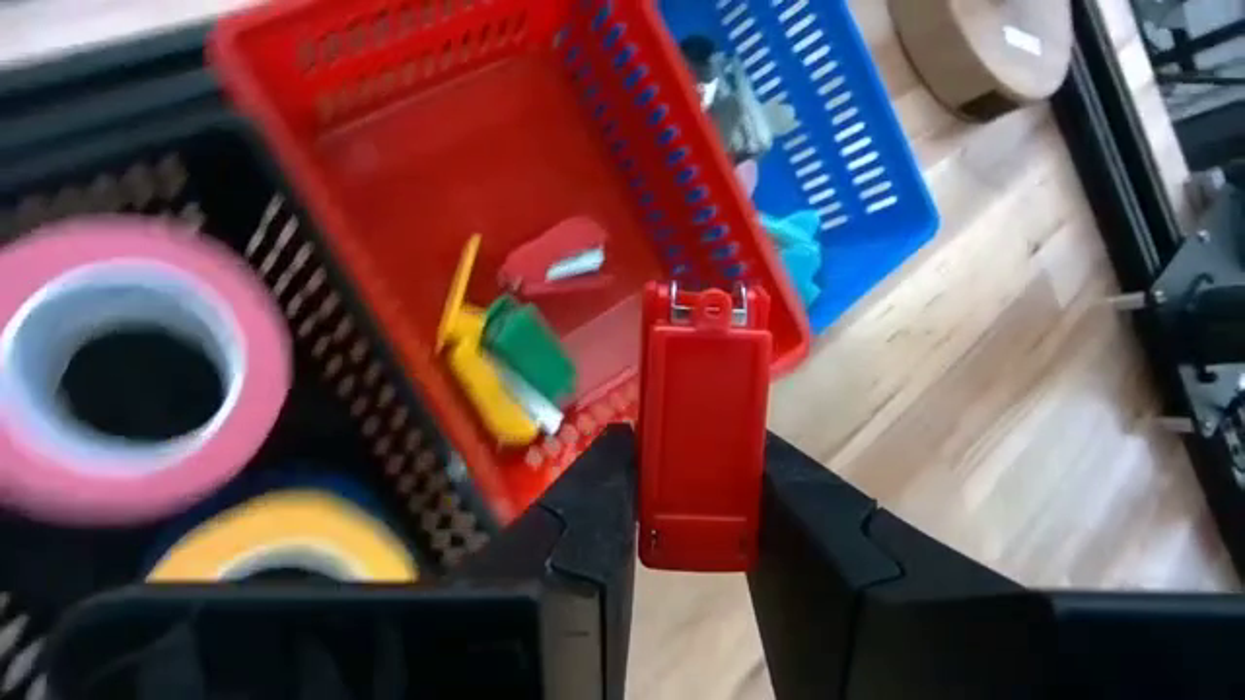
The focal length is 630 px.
Which horizontal direction does the red basket at pixel (370, 117) take toward the small red stapler in this image, right or left?
[A] right
[B] left
=> [A]
I need the image direction: is the blue basket at pixel (856, 156) up or down from the metal pin in this shot?
[A] down
[B] up
=> [B]
Is the small red stapler more than 0.7 centimetres wide?
[A] No
[B] Yes
=> [B]
To bring the metal pin to the red basket at pixel (370, 117), should the robot move it toward the left or the right side of the image?
[A] left
[B] right
=> [A]
Where the blue basket at pixel (856, 156) currently is, that's where the small red stapler at pixel (703, 389) should go; what's the move in the camera's left/right, up/down and forward/back directions?
[A] 9.1 centimetres to the left, 9.2 centimetres up and 19.1 centimetres forward
[B] 9.1 centimetres to the right, 9.2 centimetres down and 19.1 centimetres forward
[C] 9.1 centimetres to the right, 9.2 centimetres up and 19.1 centimetres forward
[D] 9.1 centimetres to the left, 9.2 centimetres down and 19.1 centimetres forward
=> [C]
versus the metal pin, is the red basket at pixel (370, 117) farther or closer in camera depth?
[A] farther
[B] closer
=> [A]
To get to the metal pin, what vertical direction in the photo does the red basket at pixel (370, 117) need to move in?
[A] up
[B] down
=> [B]
